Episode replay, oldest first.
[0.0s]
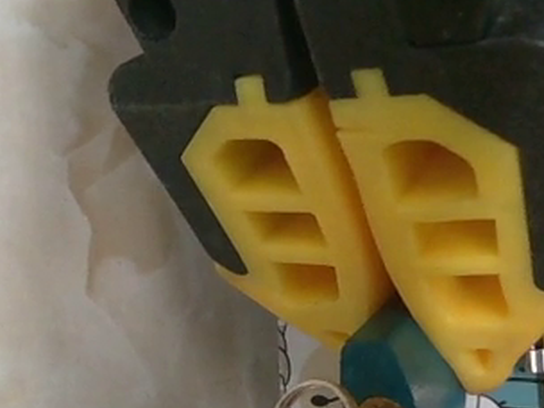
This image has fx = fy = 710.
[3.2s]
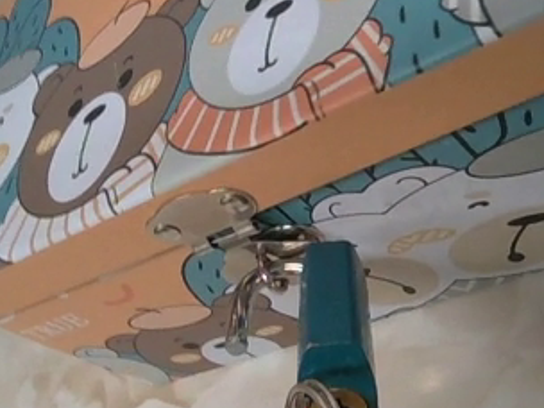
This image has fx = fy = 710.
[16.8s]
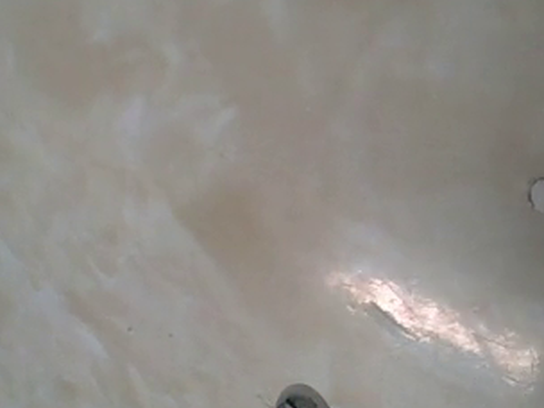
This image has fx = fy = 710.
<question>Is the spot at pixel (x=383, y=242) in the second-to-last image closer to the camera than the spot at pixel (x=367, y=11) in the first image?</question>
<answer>Nope</answer>
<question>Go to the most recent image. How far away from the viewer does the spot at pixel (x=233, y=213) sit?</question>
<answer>0.168 meters</answer>
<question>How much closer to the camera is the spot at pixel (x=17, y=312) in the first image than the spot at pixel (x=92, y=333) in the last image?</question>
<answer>0.047 meters</answer>
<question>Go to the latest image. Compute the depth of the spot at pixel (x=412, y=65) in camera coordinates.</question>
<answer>0.133 meters</answer>
